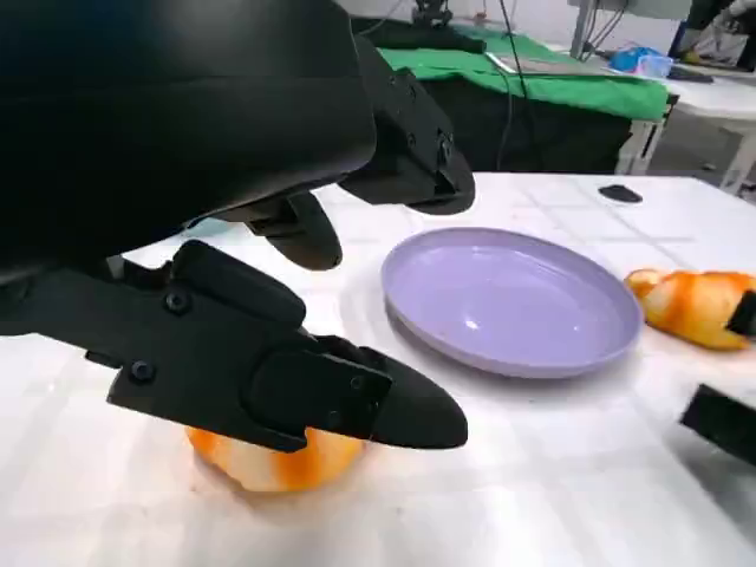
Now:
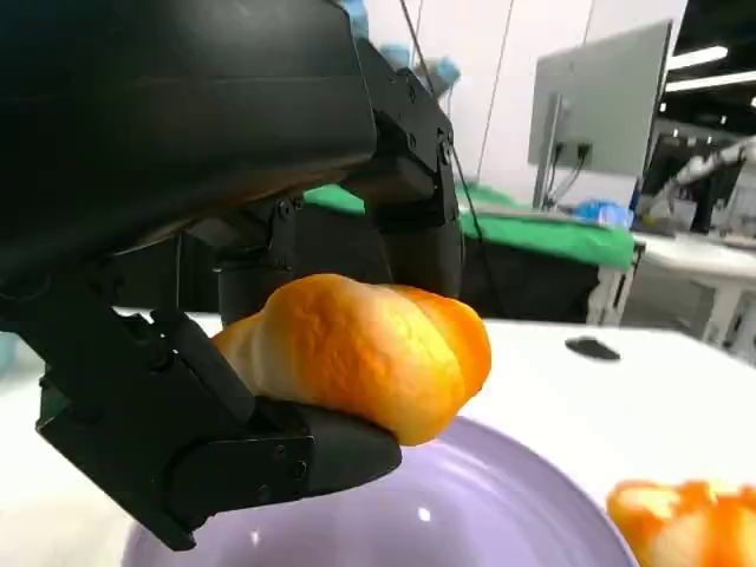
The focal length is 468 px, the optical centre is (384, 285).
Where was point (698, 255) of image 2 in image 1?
[730, 103]
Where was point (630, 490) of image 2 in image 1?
[638, 273]
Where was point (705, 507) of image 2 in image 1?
[679, 277]
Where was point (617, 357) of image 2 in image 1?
[639, 199]
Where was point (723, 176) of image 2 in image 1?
out of view
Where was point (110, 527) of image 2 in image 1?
[349, 297]
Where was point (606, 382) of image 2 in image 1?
[630, 218]
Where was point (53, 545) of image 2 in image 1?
[328, 304]
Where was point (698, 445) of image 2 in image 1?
[689, 256]
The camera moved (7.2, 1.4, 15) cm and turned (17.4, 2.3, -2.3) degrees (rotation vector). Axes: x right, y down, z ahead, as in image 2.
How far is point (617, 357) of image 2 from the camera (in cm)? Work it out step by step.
Same point in image 1: (639, 199)
Lens distortion: small
Corrected for the turn = (639, 199) rotated by (-17.4, -2.3, 2.3) degrees = (614, 352)
Parallax in y = 352 - 357 = -5 px, too small to triangulate
Depth ~ 49.0 cm
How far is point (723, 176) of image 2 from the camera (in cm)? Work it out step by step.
Same point in image 1: out of view, so can't triangulate
Depth ~ 184.6 cm
